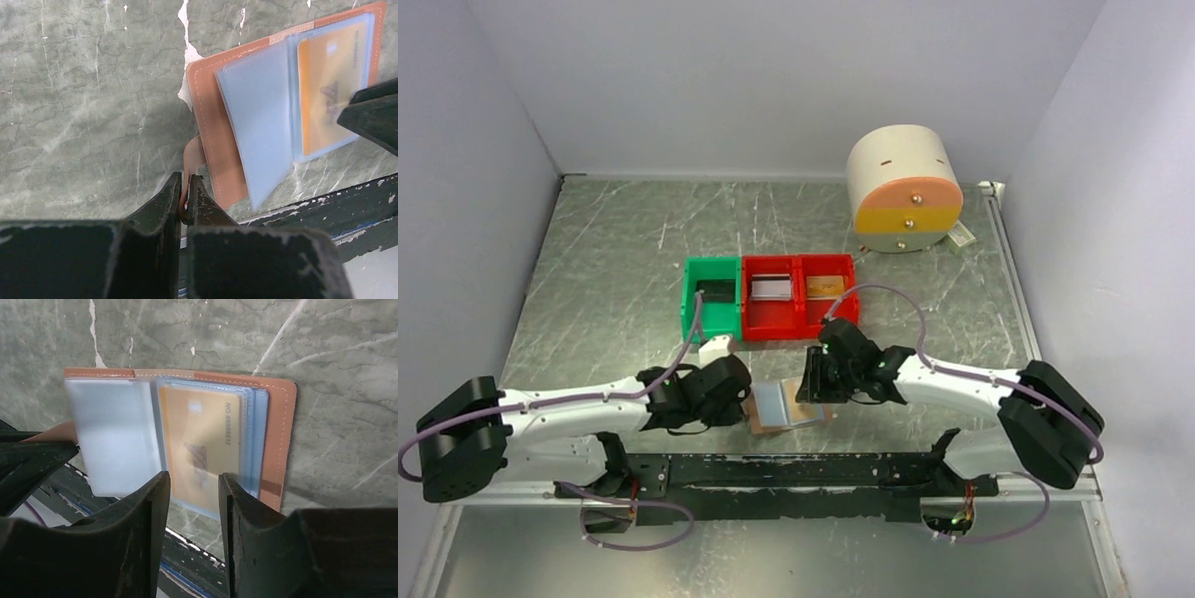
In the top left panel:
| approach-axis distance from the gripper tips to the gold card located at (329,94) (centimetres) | 6.4 |
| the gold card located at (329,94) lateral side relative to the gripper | right |
